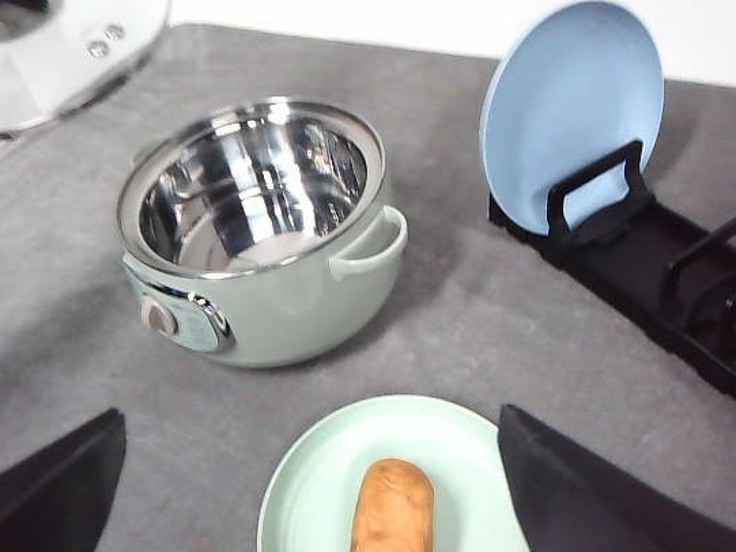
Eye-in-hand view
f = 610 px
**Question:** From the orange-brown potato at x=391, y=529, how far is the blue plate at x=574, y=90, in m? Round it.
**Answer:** 0.41 meters

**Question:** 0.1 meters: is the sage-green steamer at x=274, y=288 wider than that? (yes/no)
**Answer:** yes

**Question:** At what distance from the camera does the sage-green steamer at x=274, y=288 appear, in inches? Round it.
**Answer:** 18 inches

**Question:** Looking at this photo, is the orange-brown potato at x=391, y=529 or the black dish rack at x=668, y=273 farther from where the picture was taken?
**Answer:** the black dish rack

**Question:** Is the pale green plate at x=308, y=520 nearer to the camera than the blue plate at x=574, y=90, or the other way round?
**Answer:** the pale green plate

